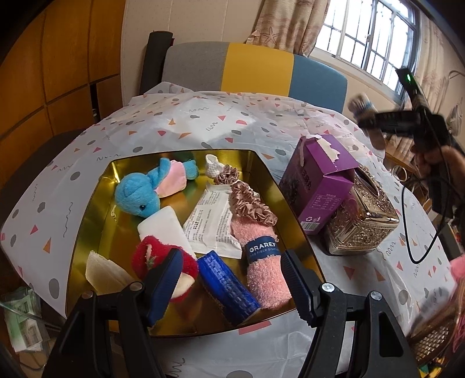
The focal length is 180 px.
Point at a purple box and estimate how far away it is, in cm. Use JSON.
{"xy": [315, 188], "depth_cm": 20.3}
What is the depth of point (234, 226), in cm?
22.1
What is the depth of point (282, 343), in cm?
15.0
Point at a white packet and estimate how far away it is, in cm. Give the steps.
Position in the image: (207, 227)
Edges: (183, 228), (231, 219)
Apparent span = sqrt((231 - 183)^2 + (228 - 219)^2) = 49 px
Physical span: about 6.3 cm
Distance from the camera = focal length * physical span / apparent span = 180 * 6.3 / 49 = 23.1 cm
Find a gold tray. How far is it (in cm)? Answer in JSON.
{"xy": [107, 230], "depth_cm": 22.5}
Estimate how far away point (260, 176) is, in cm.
30.8
